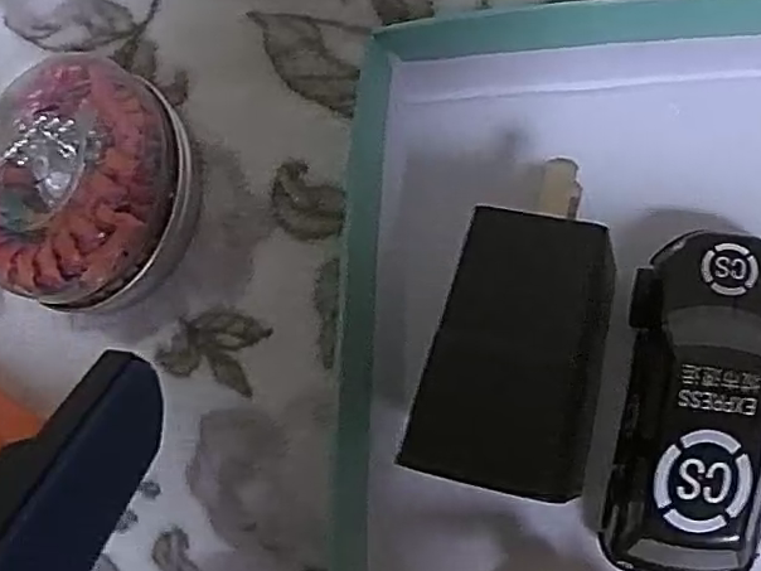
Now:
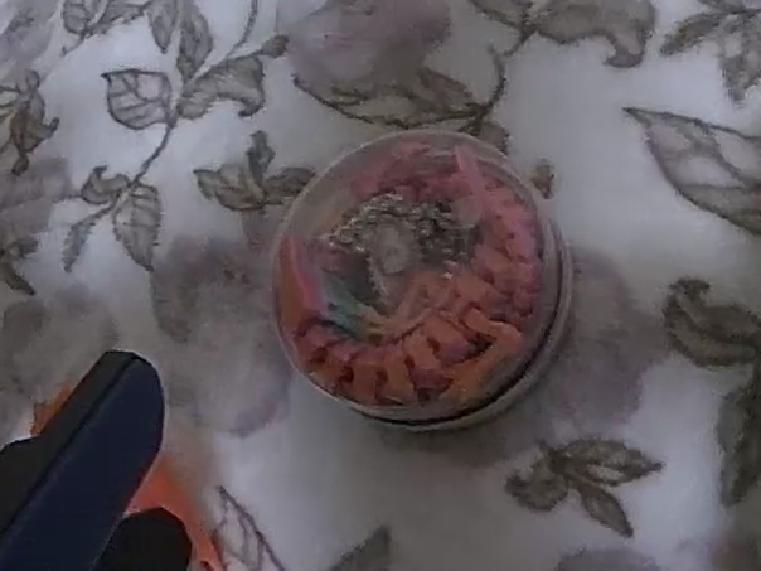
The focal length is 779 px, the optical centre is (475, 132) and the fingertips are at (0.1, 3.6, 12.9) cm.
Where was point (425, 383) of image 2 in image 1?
[68, 271]
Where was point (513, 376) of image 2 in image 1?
[143, 259]
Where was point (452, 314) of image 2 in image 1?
[87, 209]
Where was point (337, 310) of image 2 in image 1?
[6, 216]
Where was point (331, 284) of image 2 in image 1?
[7, 194]
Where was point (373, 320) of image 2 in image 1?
[32, 222]
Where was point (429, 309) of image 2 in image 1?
[69, 207]
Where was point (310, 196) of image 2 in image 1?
out of view
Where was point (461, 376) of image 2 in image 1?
[94, 262]
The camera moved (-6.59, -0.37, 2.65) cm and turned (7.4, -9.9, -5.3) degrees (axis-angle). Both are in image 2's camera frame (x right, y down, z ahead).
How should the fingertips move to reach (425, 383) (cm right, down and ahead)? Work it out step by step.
Same point in image 1: (68, 271)
Lens distortion: too large to triangulate
Depth by eye ≈ 16.4 cm
Right of the camera ≈ -1.1 cm
Down from the camera ≈ 5.5 cm
From the fingertips = (right, down, depth) - fingertips = (-1.1, 5.5, 16.4) - (0.1, 3.6, 12.9) = (-1.2, 1.9, 3.5) cm
Between the fingers? no
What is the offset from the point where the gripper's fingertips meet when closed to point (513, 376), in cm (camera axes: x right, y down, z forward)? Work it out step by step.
Same point in image 1: (143, 259)
Lens distortion: too large to triangulate
Depth by eye ≈ 16.5 cm
Right of the camera ≈ 0.8 cm
Down from the camera ≈ 5.4 cm
From the fingertips = (right, down, depth) - fingertips = (0.8, 5.4, 16.5) - (0.1, 3.6, 12.9) = (0.7, 1.8, 3.6) cm
Between the fingers? no
